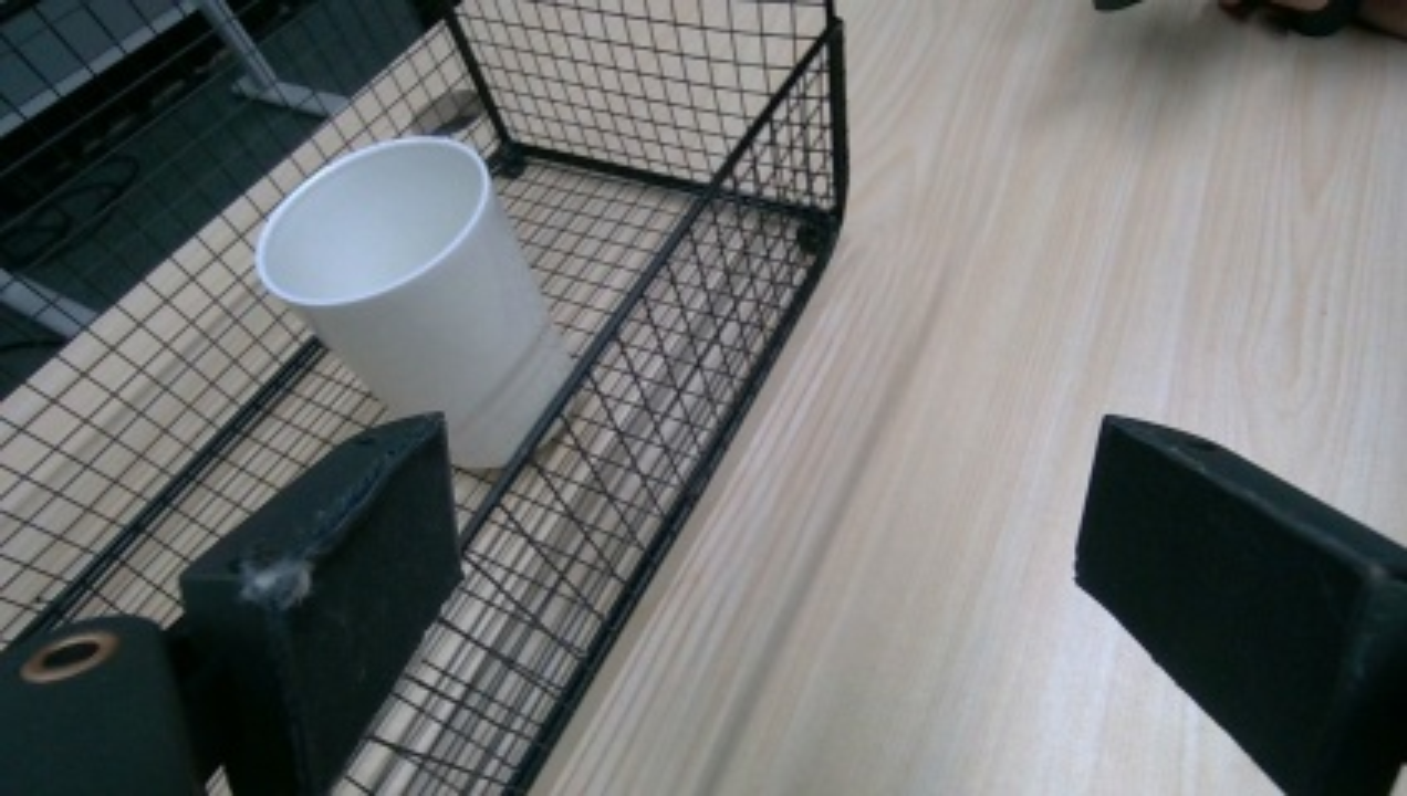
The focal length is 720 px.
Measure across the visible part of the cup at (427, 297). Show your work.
Physical span ≈ 6.7 cm
Edges: (351, 374), (506, 219)
Span in the image = √((506 - 351)² + (374 - 219)²) = 219 px
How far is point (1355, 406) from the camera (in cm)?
24.8
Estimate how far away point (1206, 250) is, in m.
0.297
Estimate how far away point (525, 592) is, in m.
0.254
